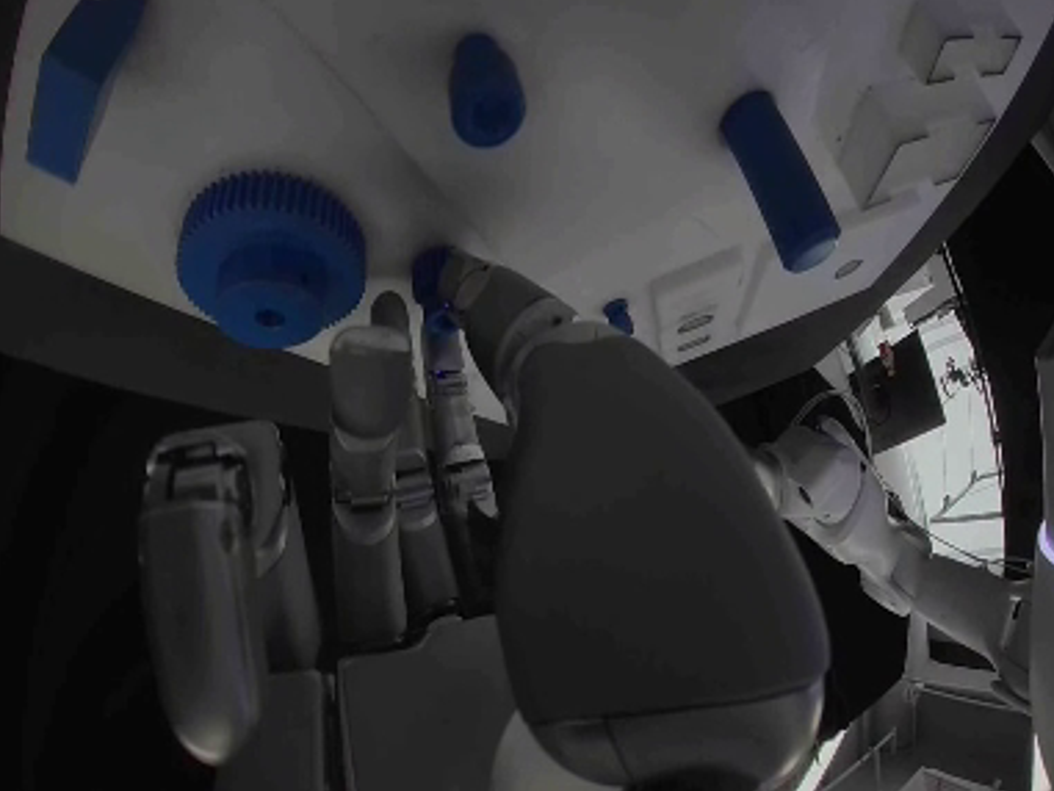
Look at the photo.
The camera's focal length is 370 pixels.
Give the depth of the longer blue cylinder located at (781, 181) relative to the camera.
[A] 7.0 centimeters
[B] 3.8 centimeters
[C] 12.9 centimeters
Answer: [A]
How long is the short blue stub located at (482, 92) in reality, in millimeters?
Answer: 18 millimeters.
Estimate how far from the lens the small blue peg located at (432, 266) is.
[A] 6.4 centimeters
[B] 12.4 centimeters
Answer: [B]
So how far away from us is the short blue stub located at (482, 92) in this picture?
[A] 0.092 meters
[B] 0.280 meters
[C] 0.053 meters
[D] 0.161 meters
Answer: [C]
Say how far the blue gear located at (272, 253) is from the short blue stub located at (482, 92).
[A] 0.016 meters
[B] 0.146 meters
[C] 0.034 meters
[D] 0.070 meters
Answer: [D]
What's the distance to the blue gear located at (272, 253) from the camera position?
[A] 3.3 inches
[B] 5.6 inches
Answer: [A]
